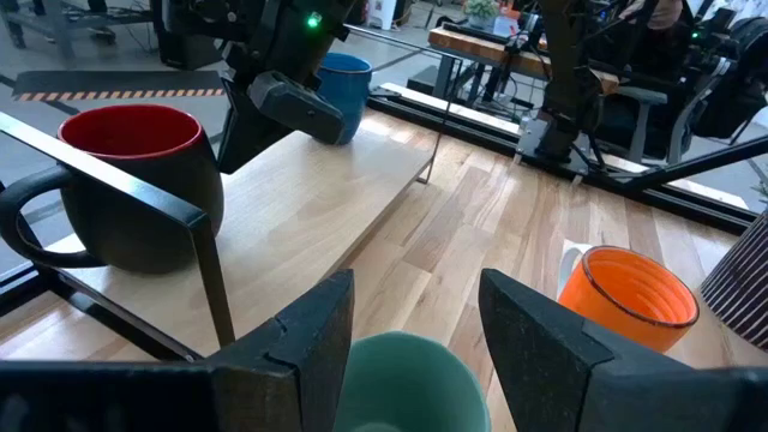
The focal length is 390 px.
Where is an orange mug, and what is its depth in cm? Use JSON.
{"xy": [628, 310], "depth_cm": 27.5}
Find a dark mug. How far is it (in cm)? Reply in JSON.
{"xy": [148, 138], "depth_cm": 30.0}
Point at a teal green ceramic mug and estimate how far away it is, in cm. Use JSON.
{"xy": [412, 391], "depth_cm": 24.0}
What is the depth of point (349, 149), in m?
0.52
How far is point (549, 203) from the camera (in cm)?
59.4
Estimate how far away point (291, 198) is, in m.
0.41
